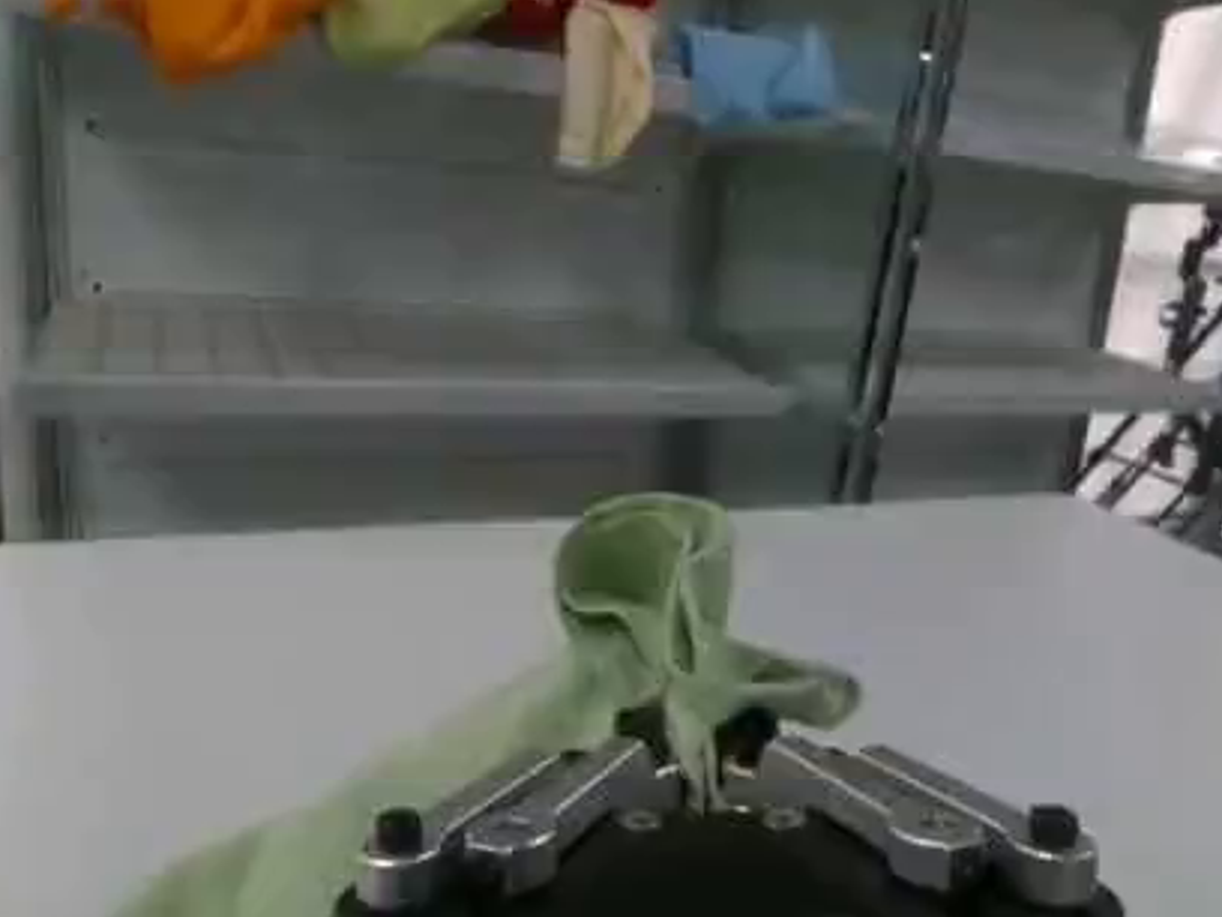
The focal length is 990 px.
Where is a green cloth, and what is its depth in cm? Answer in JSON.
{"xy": [402, 10], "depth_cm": 94.2}
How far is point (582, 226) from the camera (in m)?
1.496
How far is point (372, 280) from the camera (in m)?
1.400
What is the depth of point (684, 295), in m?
1.595
